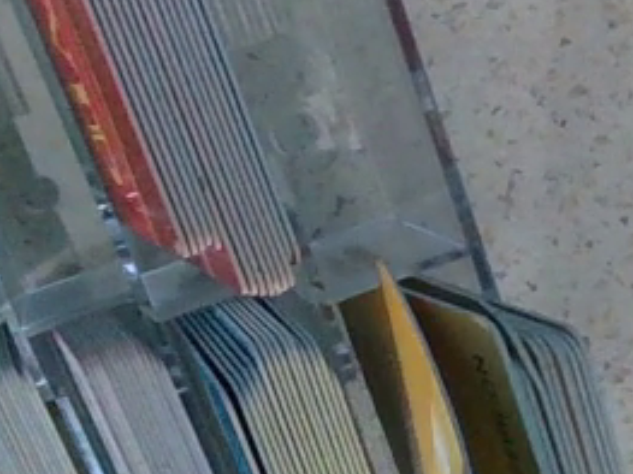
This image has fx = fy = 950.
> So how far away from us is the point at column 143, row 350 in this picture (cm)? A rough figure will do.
15 cm.
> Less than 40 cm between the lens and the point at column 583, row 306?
Yes.
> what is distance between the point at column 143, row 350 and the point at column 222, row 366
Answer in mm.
19 mm.
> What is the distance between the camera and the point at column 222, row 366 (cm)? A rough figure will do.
13 cm.
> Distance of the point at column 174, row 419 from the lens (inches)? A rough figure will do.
6 in.
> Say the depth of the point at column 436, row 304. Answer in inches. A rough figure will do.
5 in.
